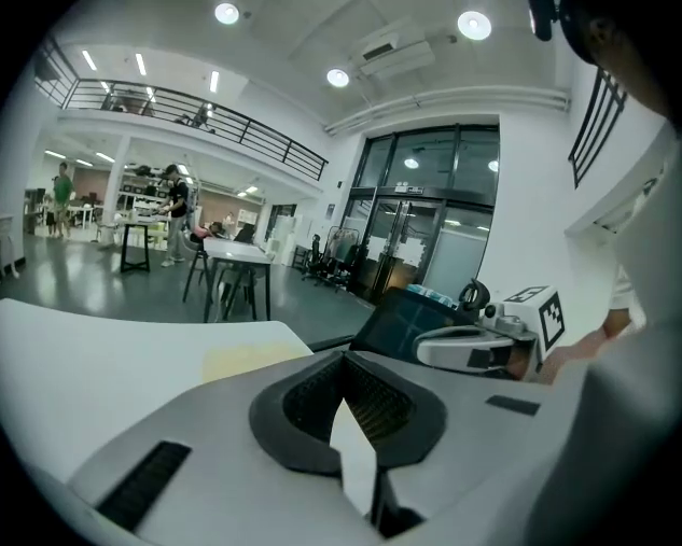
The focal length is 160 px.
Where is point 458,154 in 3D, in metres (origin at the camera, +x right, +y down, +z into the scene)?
(2.457, -2.483, 2.511)

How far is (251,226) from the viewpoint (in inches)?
126.78

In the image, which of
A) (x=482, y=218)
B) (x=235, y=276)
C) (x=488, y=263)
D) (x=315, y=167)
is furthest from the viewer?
(x=315, y=167)

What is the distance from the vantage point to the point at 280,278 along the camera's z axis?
12.192 ft

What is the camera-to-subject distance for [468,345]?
0.427 feet

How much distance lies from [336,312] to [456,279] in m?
2.22

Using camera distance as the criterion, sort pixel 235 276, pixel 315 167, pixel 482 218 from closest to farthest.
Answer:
pixel 235 276
pixel 482 218
pixel 315 167

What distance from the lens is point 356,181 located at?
4.39 metres

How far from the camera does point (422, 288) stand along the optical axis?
1.85 metres

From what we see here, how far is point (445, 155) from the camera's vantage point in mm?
2724

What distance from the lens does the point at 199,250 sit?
4.949ft

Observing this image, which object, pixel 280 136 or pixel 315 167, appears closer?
pixel 280 136

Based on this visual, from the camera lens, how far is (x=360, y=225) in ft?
13.49

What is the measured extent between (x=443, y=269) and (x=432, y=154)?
265.5 centimetres

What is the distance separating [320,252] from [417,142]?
388.8 centimetres

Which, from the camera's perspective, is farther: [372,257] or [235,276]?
[372,257]

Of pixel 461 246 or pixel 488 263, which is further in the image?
pixel 461 246

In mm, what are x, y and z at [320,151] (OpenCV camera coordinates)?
(-675, -3991, 4587)

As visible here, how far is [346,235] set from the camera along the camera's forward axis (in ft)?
13.25

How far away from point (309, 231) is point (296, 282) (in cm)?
212.7

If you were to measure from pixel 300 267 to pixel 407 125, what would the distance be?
503.4 centimetres

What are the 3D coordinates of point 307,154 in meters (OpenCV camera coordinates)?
(-1.041, -3.683, 4.353)

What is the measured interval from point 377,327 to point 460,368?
0.71 meters
